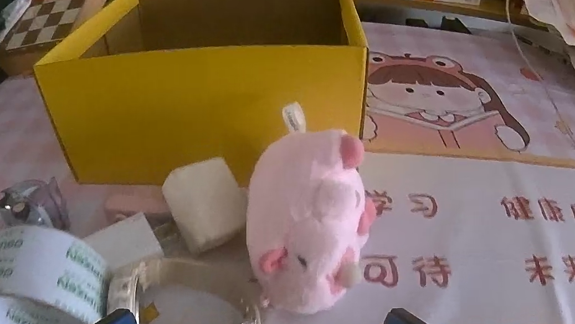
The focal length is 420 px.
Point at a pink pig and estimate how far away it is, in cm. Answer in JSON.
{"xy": [308, 229], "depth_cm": 21.7}
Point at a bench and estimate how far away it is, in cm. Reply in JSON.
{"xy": [512, 239], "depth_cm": 26.9}
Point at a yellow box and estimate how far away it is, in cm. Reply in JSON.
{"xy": [211, 96], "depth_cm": 26.6}
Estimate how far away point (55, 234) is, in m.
0.198
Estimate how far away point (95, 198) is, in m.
0.329
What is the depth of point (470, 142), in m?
0.353
